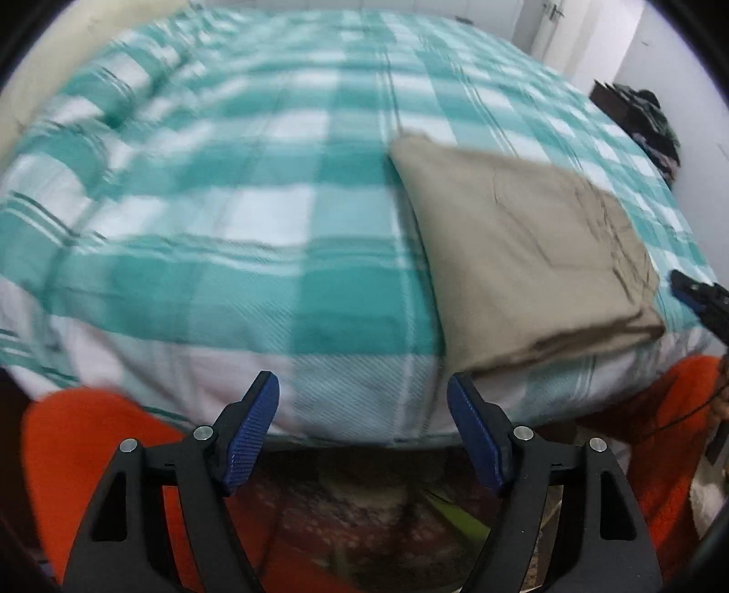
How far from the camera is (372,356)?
0.17 m

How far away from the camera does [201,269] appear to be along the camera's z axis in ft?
0.61

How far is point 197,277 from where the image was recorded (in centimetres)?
18.2

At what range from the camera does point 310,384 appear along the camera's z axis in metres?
0.17

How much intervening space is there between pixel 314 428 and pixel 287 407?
27 millimetres

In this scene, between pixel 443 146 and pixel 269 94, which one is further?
pixel 269 94

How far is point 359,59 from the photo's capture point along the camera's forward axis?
44.1 centimetres

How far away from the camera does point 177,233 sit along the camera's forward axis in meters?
0.21

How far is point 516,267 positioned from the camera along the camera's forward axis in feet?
0.61

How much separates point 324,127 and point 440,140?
152mm

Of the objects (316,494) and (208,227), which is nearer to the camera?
(208,227)

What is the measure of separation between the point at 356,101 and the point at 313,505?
2.529ft

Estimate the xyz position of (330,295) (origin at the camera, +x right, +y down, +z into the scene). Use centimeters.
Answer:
(-2.0, -0.4, 18.6)

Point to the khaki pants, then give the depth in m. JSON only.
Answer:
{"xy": [524, 256], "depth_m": 0.192}

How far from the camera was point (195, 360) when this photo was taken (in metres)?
0.17

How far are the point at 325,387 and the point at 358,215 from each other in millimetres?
143

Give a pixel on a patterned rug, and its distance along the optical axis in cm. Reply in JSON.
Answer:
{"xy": [356, 525], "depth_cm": 47.8}

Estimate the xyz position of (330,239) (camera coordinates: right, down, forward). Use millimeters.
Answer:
(-24, -49, 217)

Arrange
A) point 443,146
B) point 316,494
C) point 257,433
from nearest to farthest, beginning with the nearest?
point 257,433
point 443,146
point 316,494
